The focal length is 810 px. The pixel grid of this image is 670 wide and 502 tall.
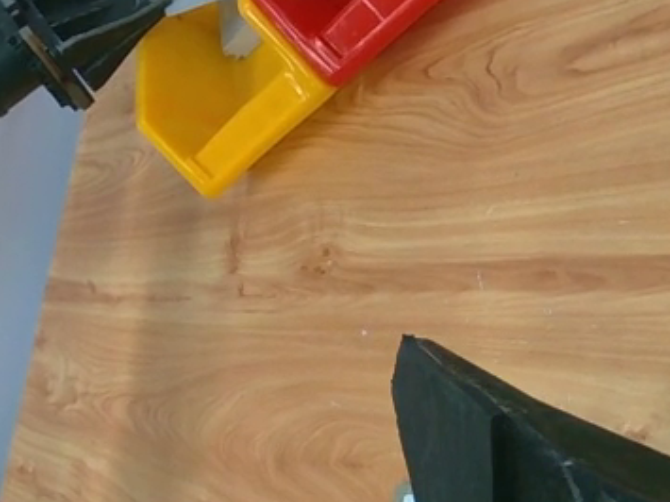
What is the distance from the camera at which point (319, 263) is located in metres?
0.46

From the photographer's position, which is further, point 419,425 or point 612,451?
point 419,425

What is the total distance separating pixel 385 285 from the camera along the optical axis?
41.7cm

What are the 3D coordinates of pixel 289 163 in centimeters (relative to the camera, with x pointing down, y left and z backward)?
(-5.4, 3.0, -50.4)

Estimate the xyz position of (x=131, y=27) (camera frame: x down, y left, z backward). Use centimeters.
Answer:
(-14.6, 13.3, -51.2)

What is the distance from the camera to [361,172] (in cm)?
45.3

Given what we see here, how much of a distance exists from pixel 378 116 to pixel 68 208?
422 mm

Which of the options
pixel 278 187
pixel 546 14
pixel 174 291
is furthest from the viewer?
pixel 174 291

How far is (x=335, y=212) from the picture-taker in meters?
0.46

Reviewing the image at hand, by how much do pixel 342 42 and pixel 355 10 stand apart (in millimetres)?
18

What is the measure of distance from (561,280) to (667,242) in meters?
0.04

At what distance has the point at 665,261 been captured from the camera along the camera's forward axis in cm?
31.6

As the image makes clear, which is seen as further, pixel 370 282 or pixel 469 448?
pixel 370 282

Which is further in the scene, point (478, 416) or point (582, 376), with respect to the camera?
point (582, 376)

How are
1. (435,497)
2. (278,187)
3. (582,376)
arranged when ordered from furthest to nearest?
(278,187) → (582,376) → (435,497)

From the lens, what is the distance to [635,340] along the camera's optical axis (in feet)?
1.04

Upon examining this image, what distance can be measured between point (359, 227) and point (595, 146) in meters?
0.13

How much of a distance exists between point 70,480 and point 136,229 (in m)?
0.21

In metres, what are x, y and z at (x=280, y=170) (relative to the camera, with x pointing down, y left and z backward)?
(-0.050, 0.036, -0.512)

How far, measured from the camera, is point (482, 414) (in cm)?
10.8

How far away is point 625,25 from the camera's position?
35.4 centimetres

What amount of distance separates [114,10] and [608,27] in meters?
0.31

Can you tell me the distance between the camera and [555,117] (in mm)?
367
